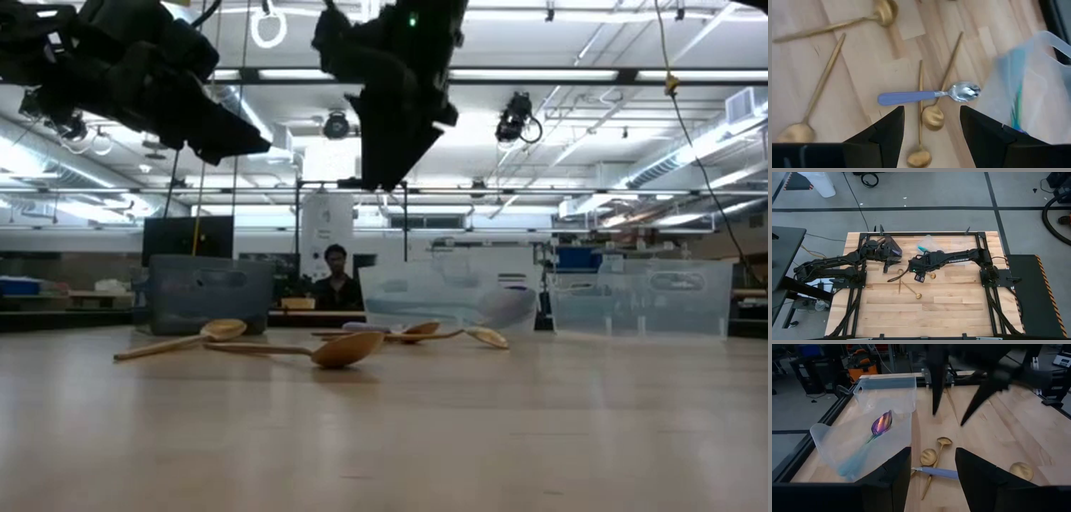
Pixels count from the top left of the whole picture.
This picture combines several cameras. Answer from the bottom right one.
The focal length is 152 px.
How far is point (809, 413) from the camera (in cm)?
214.5
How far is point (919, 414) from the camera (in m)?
0.50
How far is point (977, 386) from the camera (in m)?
0.65
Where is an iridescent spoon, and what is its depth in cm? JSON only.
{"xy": [880, 424], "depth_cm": 40.9}
